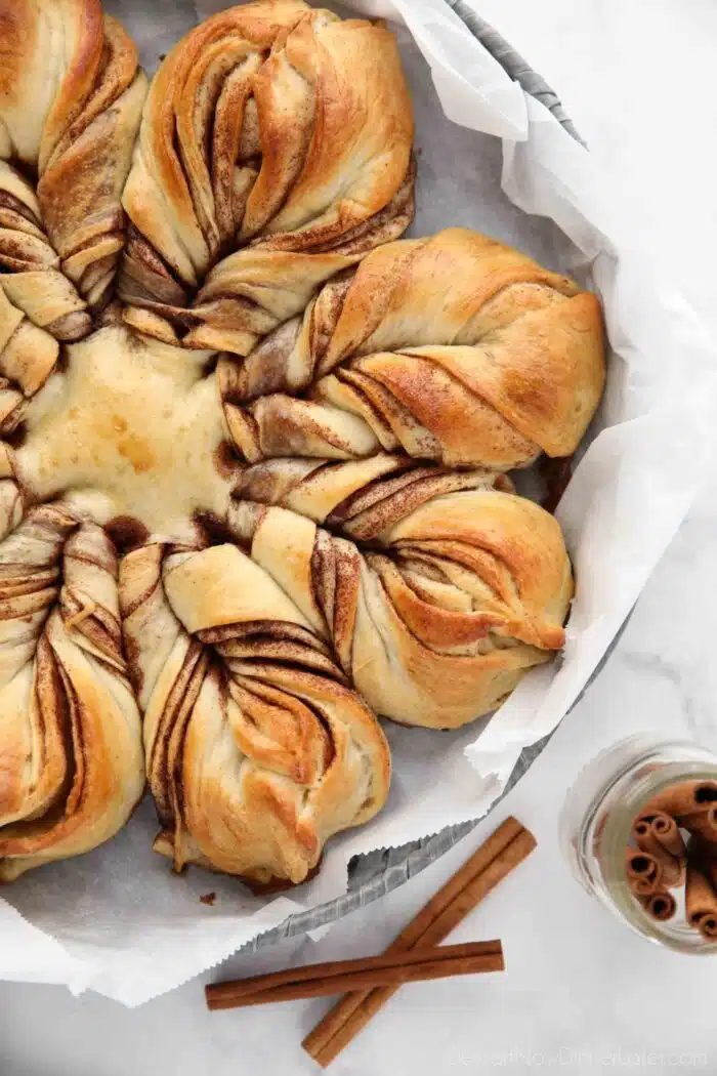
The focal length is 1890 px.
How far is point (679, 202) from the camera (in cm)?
51.2
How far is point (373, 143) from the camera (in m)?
0.46
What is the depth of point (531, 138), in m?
0.47
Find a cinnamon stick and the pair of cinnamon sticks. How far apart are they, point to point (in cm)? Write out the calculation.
Cinnamon stick: at (357, 974), depth ≈ 50.6 cm
Pair of cinnamon sticks: at (398, 953), depth ≈ 50.9 cm
Offset across the image ≈ 1.2 cm
Depth offset = 50.9 - 50.6 = 0.3 cm
Straight-line distance = √(offset across the image² + depth offset²) = √(1.2² + 0.3²) = 1.2 cm
